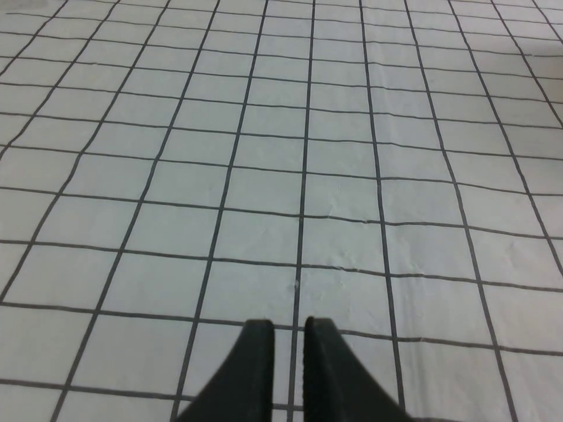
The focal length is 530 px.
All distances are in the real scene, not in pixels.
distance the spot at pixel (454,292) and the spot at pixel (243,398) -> 21.8 cm.
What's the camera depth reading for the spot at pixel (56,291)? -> 25.8 cm.
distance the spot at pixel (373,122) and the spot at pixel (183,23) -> 21.8 cm.
